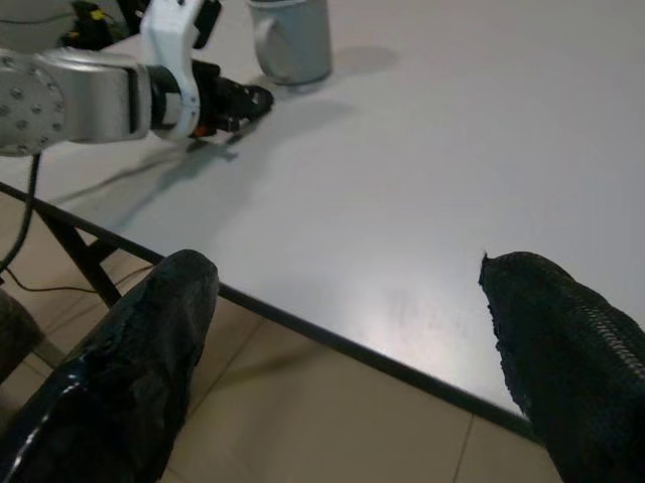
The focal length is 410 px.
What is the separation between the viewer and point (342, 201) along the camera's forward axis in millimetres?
301

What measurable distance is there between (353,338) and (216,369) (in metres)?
0.75

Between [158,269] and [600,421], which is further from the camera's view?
[158,269]

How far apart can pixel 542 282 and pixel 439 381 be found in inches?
5.40

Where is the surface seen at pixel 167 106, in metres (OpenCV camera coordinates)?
(-0.120, -0.102, 0.317)

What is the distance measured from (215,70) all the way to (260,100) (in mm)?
59

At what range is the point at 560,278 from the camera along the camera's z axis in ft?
0.26

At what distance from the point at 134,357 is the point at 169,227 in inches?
10.57

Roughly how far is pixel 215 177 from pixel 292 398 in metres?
0.62

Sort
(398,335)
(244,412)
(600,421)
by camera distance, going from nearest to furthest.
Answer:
1. (600,421)
2. (398,335)
3. (244,412)

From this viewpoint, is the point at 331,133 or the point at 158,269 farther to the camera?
the point at 331,133

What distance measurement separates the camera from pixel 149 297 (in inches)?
2.83

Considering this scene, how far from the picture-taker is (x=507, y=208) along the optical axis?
0.881ft

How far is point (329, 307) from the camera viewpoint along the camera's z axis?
0.786 ft

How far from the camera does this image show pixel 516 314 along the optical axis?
0.273 ft

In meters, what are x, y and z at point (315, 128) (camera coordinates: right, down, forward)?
(-0.007, -0.101, 0.380)

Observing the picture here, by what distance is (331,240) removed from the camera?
27.7 centimetres

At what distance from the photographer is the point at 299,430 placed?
2.675ft

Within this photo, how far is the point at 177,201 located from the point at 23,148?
0.355 ft

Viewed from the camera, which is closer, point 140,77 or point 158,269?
point 158,269

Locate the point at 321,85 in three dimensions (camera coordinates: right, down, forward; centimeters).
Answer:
(-0.1, -16.4, 44.0)

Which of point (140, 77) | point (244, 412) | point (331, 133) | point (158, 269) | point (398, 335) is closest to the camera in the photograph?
point (158, 269)

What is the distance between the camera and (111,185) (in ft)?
1.21
